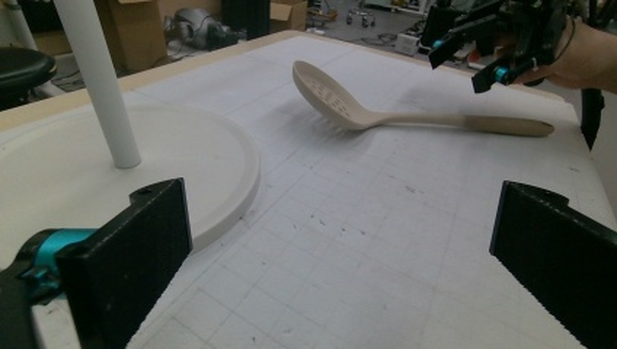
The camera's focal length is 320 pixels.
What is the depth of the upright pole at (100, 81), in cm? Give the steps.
Real span ~ 1.9 cm
Opposite edges: (87, 86), (115, 76)
Span in pixels = sqrt((115 - 87)**2 + (86 - 76)**2) = 30 px
Distance = focal length * real span / span in pixels = 320 * 1.9 / 30 = 20.3 cm
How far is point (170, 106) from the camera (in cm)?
33.4
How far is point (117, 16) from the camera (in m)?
1.799
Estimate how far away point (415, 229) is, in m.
0.235
